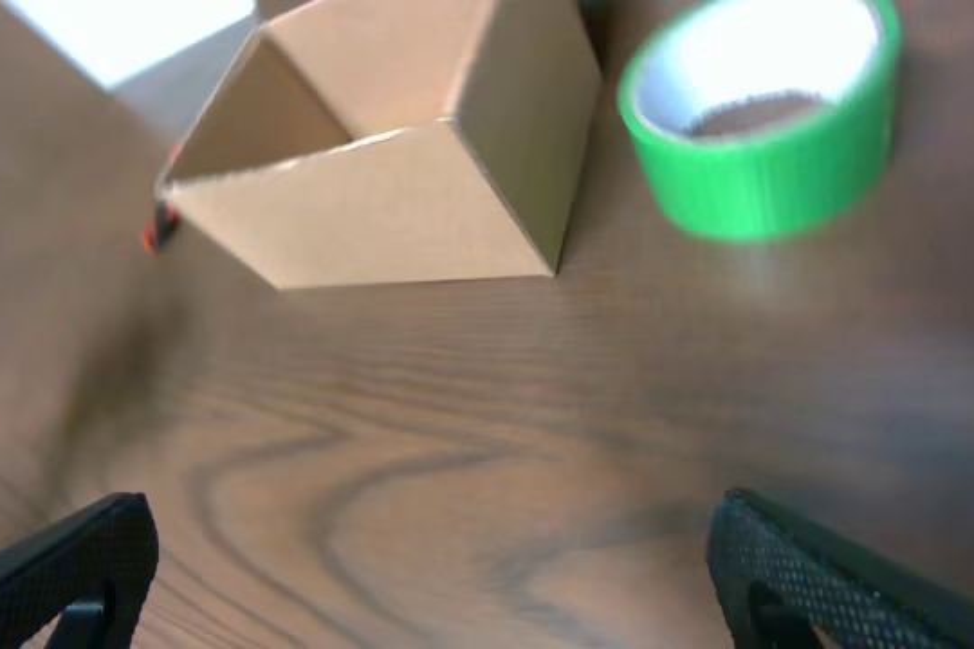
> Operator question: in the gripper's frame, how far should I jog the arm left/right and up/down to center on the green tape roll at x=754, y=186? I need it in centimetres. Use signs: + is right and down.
[11.3, -3.0]
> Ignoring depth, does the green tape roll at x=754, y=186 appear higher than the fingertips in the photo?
yes
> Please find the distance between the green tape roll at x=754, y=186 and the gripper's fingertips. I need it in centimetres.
17.7
